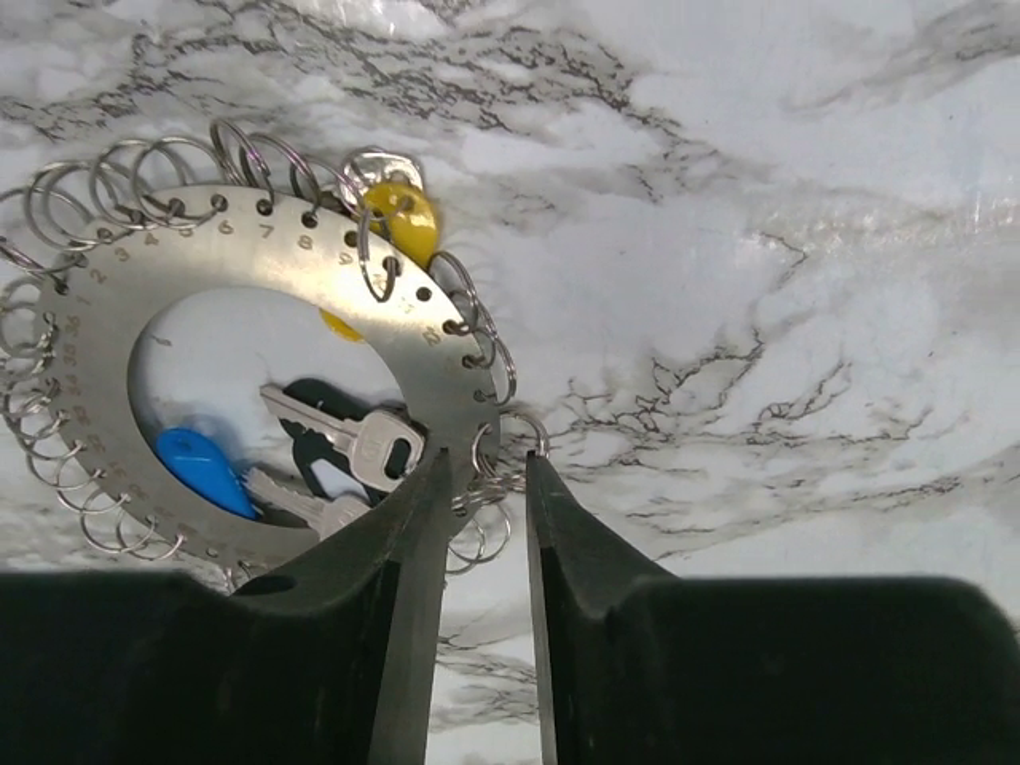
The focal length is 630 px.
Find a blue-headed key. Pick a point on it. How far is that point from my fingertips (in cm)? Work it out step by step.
Where the fingertips would meet: pixel (487, 468), depth ~ 14.9 cm
Blue-headed key: pixel (201, 466), depth ~ 20.0 cm
Ahead = object depth - fingertip depth = 20.0 - 14.9 = 5.1 cm
Right of the fingertips ~ -9.4 cm
Down from the fingertips ~ 0.6 cm
Straight-line distance = sqrt(ahead**2 + right**2 + down**2) = sqrt(5.1**2 + (-9.4)**2 + 0.6**2) = 10.7 cm
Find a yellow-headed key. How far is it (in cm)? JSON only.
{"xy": [400, 220], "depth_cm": 16.0}
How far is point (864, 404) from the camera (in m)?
0.18
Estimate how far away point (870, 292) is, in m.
0.16
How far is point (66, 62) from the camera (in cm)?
14.8
